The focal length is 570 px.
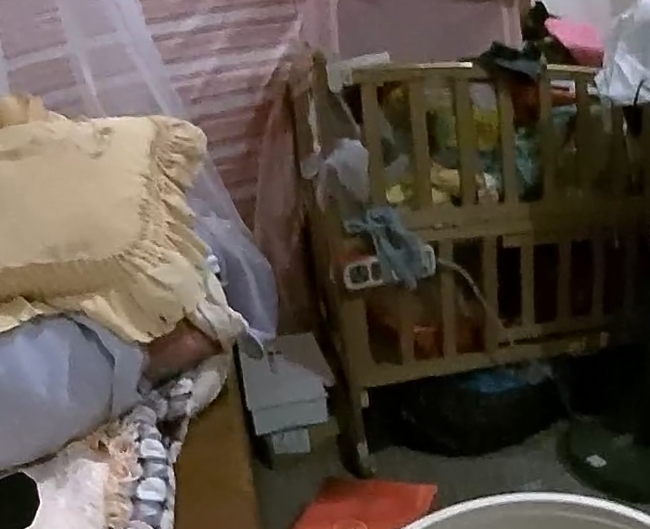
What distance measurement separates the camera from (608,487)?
976mm

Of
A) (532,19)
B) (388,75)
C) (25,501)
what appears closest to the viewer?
(25,501)

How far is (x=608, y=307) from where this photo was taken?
118.4cm

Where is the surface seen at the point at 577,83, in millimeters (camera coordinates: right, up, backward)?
(498, 398, -1065)

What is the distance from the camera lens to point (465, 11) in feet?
4.155

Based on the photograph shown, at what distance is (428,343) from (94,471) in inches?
31.97

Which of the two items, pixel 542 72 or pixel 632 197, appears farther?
pixel 632 197

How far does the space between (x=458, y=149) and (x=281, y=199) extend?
665mm

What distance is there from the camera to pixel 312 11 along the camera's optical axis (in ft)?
4.132

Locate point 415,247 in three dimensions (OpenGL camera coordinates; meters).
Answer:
(0.165, 0.033, -1.048)

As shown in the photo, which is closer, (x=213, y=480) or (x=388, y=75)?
(x=213, y=480)

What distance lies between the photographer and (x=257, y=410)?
1181 millimetres

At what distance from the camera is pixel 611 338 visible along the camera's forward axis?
118.9 cm

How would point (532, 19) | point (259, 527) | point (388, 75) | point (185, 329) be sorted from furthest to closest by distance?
point (532, 19), point (388, 75), point (185, 329), point (259, 527)

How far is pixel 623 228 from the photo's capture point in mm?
1138

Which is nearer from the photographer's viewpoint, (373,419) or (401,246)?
(401,246)

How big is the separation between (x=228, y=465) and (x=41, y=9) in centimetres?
74.8

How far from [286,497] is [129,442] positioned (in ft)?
2.280

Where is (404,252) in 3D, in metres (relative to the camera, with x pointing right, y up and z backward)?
(0.145, 0.023, -1.047)

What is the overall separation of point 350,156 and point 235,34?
841mm

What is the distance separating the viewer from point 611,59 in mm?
934

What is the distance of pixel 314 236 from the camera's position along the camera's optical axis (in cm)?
151.7

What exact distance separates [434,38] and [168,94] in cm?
66.0
